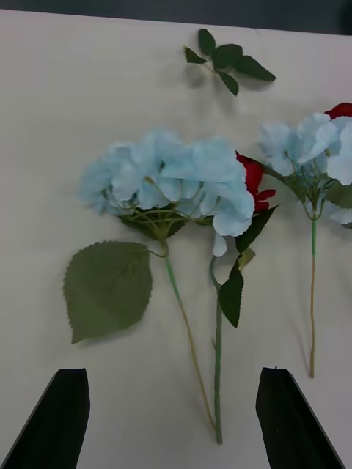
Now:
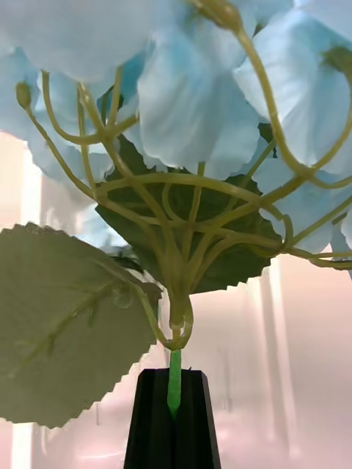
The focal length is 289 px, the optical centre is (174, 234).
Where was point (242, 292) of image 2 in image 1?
out of view
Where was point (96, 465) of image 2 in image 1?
out of view
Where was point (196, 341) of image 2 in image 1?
out of view
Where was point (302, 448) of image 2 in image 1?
out of view
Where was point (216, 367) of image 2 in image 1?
out of view
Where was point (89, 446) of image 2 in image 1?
out of view
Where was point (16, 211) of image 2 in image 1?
out of view
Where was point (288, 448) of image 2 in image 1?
out of view
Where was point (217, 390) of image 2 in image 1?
out of view
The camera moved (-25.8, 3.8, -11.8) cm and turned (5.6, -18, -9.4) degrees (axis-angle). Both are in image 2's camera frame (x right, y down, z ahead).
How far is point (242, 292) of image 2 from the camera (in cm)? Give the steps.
In image 1: out of view, so can't triangulate
Depth by eye ≈ 37.5 cm
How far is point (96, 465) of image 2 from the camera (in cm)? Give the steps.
In image 1: out of view, so can't triangulate
Depth by eye ≈ 31.3 cm
